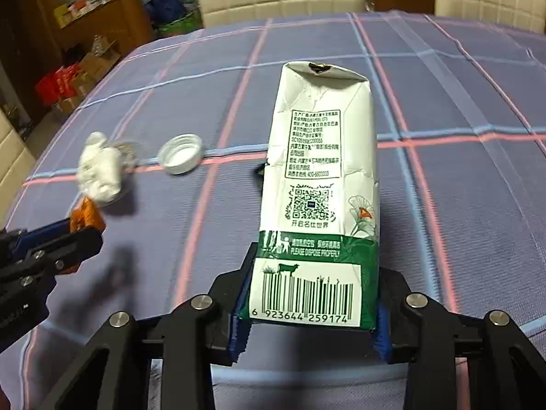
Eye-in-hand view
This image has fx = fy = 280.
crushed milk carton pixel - column 321, row 186
